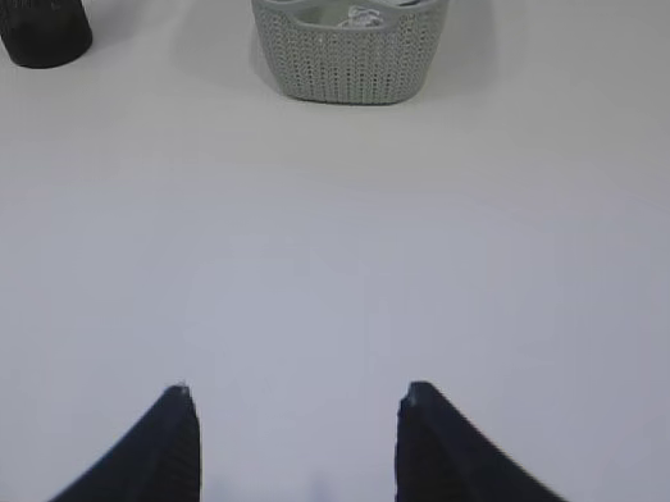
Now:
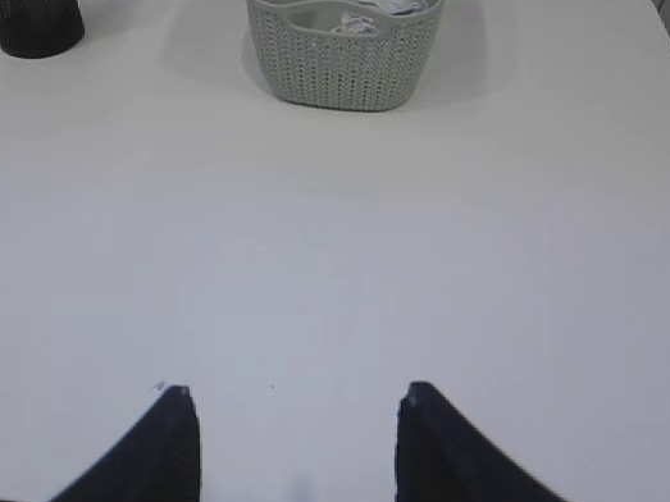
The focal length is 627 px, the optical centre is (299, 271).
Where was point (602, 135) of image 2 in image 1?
[618, 119]
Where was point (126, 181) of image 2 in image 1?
[137, 184]
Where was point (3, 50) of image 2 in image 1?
[12, 61]
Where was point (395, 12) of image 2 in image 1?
[401, 3]
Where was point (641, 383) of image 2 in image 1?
[664, 370]
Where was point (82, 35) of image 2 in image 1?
[91, 42]
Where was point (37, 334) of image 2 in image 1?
[54, 339]
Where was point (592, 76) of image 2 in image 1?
[605, 60]
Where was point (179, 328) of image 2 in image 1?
[194, 328]
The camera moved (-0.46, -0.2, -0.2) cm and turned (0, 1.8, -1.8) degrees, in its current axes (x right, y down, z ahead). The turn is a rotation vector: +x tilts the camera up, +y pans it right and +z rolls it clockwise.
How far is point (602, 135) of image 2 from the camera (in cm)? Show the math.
Match in image 1: (618, 119)
Lens distortion: small
Corrected for the turn = (618, 119) rotated by (0, -1.8, 1.8) degrees = (598, 131)
Disparity in x = 598 - 602 = -4 px, too small to triangulate
Depth by eye ≈ 51.1 cm
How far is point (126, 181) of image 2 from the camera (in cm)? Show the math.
Match in image 1: (137, 184)
Lens distortion: small
Corrected for the turn = (137, 184) rotated by (0, -1.8, 1.8) degrees = (119, 178)
Disparity in x = 119 - 126 = -7 px, too small to triangulate
Depth by eye ≈ 48.2 cm
